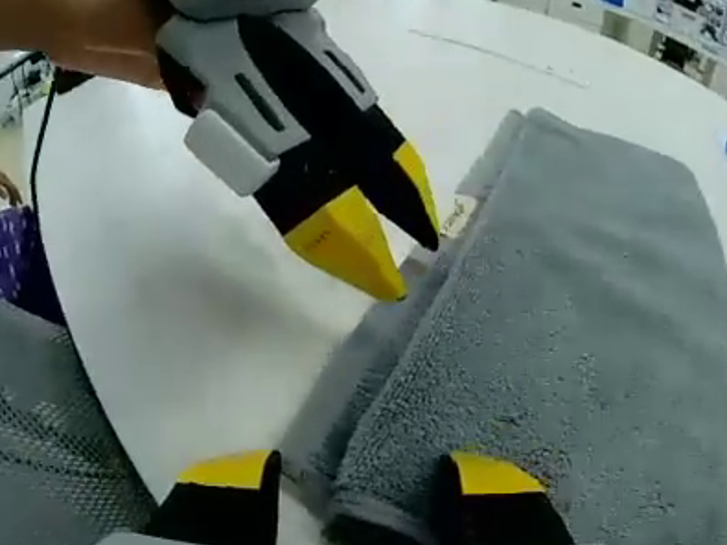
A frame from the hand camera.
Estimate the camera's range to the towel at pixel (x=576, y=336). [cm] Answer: About 16 cm
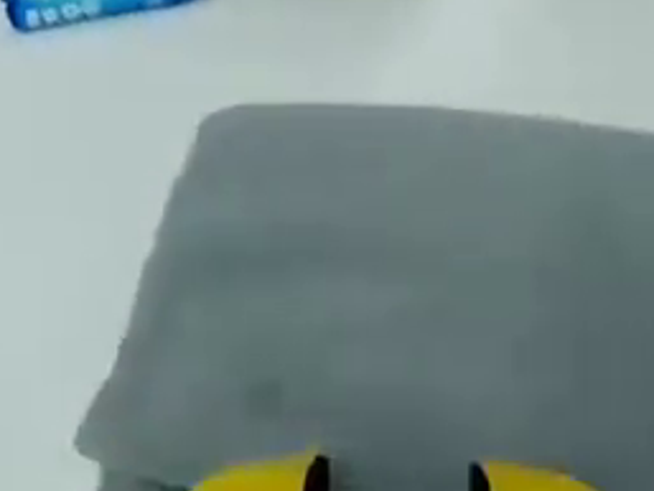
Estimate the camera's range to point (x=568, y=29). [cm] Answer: About 34 cm
